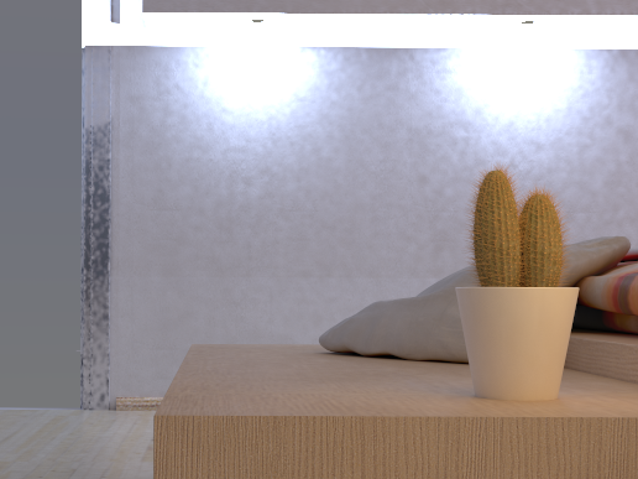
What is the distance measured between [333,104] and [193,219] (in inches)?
25.7

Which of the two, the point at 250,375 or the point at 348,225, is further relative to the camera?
the point at 348,225

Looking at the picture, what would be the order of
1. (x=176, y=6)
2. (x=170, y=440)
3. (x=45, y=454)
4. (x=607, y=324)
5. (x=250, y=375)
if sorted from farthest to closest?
1. (x=176, y=6)
2. (x=45, y=454)
3. (x=607, y=324)
4. (x=250, y=375)
5. (x=170, y=440)

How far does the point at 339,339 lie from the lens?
2.17m

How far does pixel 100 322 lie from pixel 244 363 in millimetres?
2081

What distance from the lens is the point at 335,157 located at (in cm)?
398

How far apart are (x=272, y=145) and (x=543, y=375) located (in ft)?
9.04

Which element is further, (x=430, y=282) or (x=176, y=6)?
(x=430, y=282)

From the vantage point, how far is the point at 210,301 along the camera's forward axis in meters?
3.92

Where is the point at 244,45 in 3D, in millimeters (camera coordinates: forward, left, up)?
(3973, 271, 698)

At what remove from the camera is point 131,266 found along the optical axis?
3.90 meters

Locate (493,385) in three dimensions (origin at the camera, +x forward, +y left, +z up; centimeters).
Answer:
(130, -20, -17)

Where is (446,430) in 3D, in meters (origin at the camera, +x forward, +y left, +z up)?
(1.11, -0.13, -0.19)

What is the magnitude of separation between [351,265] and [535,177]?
0.73 m

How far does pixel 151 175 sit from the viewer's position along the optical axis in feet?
12.9

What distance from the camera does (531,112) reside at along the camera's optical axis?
4.06 meters

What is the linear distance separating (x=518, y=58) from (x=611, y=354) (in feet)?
8.41

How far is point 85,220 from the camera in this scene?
3.89m

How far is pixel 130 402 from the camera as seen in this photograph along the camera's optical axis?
3.86 metres

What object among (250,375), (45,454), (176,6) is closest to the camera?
(250,375)

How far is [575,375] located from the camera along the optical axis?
5.56ft

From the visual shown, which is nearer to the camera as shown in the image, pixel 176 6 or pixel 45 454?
pixel 45 454

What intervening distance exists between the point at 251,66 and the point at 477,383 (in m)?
2.80
